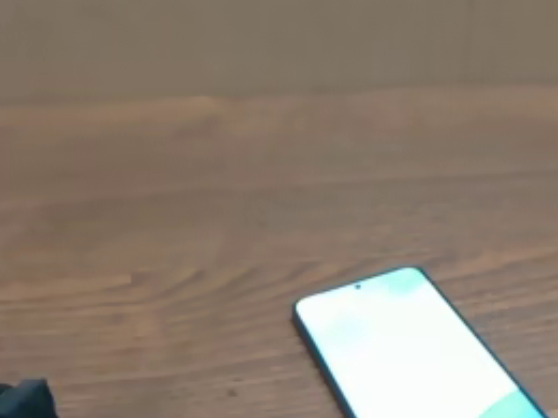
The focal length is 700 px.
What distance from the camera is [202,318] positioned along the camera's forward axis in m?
0.370

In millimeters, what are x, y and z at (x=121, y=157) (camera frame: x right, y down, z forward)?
(-112, -38, 525)

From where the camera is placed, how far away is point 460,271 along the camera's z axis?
1.260 feet

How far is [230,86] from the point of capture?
608mm

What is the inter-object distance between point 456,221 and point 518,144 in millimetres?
118

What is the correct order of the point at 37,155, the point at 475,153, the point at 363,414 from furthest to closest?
the point at 37,155, the point at 475,153, the point at 363,414

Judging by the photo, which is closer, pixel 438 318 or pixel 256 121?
pixel 438 318

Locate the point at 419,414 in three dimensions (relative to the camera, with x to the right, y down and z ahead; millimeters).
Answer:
(60, 87, 293)

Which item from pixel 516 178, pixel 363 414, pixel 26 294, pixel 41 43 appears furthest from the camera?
pixel 41 43

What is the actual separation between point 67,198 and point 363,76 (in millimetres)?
267

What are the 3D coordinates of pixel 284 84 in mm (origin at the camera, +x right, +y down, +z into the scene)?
(6, -108, 607)

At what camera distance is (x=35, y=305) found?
39.0 cm

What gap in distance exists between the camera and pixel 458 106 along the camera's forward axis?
56.6 centimetres

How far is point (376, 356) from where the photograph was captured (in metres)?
0.323

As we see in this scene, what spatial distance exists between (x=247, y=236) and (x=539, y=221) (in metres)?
0.180

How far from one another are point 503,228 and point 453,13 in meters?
0.238

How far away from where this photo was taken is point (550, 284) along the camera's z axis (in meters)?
0.369

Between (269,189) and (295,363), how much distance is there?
0.161 meters

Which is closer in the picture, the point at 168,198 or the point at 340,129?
the point at 168,198

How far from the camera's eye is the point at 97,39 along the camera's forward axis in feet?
1.927

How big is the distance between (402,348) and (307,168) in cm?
19.7

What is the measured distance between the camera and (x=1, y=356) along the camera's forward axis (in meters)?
0.360

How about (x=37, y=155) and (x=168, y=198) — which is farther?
(x=37, y=155)
